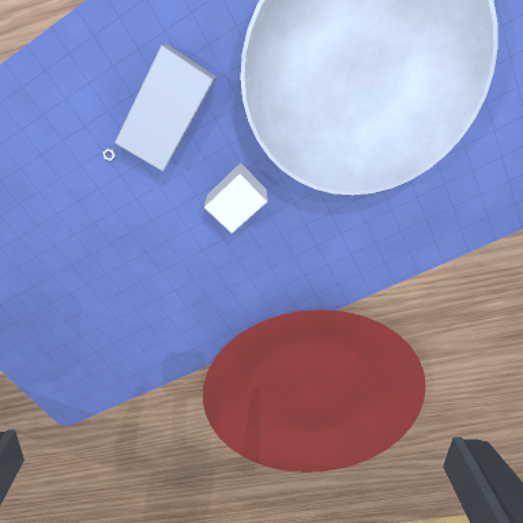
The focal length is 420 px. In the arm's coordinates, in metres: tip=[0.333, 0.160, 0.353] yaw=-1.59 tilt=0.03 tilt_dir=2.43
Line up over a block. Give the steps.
Block: at (236, 198)
Spot straight below the gripper: (245, 152)
Error right in the image ≈ -0.006 m
Error up in the image ≈ -0.030 m
Image right, in the arm's axes = (cos(yaw), sin(yaw)) = (cos(-1.59), sin(-1.59)) = (-0.019, -1.000)
Image up, in the arm's axes = (-sin(yaw), cos(yaw)) = (1.000, -0.019)
Move = error right × image right + error up × image up = -0.006 × (-0.019, -1.000) + (-0.030) × (1.000, -0.019) = (-0.030, 0.007) m
New position = tip + move = (0.333, 0.160) + (-0.030, 0.007) = (0.303, 0.167) m
Length of the move = √((-0.030)² + 0.007²) = 0.031 m
Already lined up (within 0.02 m)? 0.031 ≥ 0.02, so no
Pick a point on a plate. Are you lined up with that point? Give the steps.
Plate: at (313, 391)
Spot straight below the gripper: (245, 152)
Error right in the image ≈ 0.090 m
Error up in the image ≈ -0.285 m
Image right, in the arm's axes = (cos(yaw), sin(yaw)) = (cos(-1.59), sin(-1.59)) = (-0.019, -1.000)
Image up, in the arm's axes = (-sin(yaw), cos(yaw)) = (1.000, -0.019)
Move = error right × image right + error up × image up = 0.090 × (-0.019, -1.000) + (-0.285) × (1.000, -0.019) = (-0.287, -0.085) m
New position = tip + move = (0.333, 0.160) + (-0.287, -0.085) = (0.046, 0.075) m
Length of the move = √((-0.287)² + (-0.085)²) = 0.299 m
Lined up (within 0.02 m)? 0.299 ≥ 0.02, so no
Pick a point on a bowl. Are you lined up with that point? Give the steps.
Bowl: at (365, 86)
Spot straight below the gripper: (245, 152)
Error right in the image ≈ 0.099 m
Error up in the image ≈ 0.059 m
Image right, in the arm's axes = (cos(yaw), sin(yaw)) = (cos(-1.59), sin(-1.59)) = (-0.019, -1.000)
Image up, in the arm's axes = (-sin(yaw), cos(yaw)) = (1.000, -0.019)
Move = error right × image right + error up × image up = 0.099 × (-0.019, -1.000) + 0.059 × (1.000, -0.019) = (0.057, -0.100) m
New position = tip + move = (0.333, 0.160) + (0.057, -0.100) = (0.390, 0.060) m
Length of the move = √(0.057² + (-0.100)²) = 0.115 m
Lined up (within 0.02 m)? 0.115 ≥ 0.02, so no
